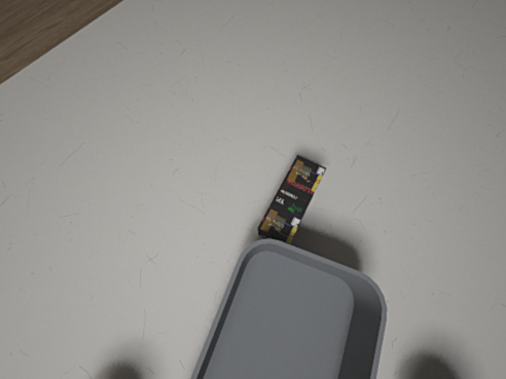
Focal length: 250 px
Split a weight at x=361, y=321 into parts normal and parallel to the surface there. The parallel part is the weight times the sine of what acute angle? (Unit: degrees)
approx. 90°

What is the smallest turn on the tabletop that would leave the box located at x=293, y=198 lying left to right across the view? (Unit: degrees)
approx. 61°

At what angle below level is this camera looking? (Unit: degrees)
approx. 71°

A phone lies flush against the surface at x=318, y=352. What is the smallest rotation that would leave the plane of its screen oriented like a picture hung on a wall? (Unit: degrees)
approx. 90°

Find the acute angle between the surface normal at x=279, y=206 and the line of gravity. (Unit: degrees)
approx. 0°

